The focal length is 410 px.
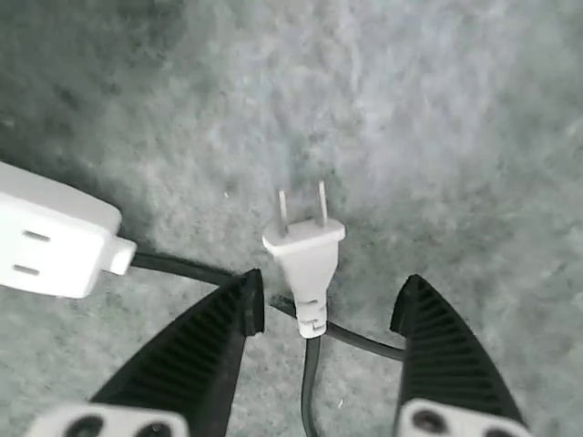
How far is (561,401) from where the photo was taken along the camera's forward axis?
0.17 m

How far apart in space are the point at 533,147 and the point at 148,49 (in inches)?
4.79

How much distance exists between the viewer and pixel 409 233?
14.4 centimetres

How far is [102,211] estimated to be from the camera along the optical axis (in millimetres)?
130

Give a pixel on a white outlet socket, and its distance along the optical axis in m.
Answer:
(50, 244), 0.121 m

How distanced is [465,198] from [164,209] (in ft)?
0.33

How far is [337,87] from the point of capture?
125 mm

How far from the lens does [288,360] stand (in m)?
0.17

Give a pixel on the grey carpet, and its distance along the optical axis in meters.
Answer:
(474, 109), 0.127 meters

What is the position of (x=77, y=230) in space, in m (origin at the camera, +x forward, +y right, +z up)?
(0.120, -0.061, -0.005)

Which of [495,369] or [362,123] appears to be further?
[362,123]

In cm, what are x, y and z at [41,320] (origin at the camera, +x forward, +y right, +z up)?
(15.9, -9.4, -4.1)

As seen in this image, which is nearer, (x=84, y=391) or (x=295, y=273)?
(x=295, y=273)

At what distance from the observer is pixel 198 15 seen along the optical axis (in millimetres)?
118

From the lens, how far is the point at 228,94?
0.415 ft

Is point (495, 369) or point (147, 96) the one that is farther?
point (147, 96)

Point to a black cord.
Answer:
[183, 266]

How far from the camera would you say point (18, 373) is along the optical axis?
0.17 metres

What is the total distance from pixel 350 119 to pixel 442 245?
0.183 feet

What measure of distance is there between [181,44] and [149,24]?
1.0cm
